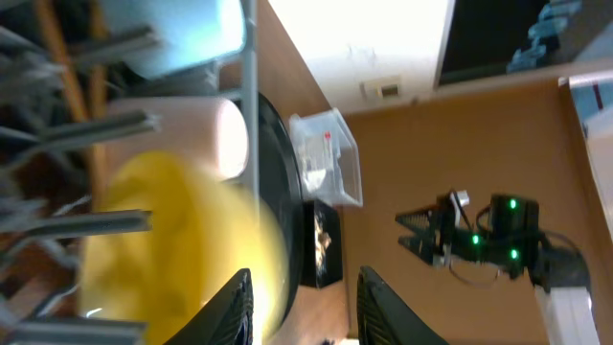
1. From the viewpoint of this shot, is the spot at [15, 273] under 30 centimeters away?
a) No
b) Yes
b
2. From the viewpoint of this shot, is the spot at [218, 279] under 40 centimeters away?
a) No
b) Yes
b
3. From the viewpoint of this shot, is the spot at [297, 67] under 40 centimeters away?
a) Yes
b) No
b
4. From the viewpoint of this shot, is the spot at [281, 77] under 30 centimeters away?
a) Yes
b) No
b
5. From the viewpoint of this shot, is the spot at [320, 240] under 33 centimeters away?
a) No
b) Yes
a
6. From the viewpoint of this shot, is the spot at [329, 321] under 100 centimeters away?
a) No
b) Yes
b
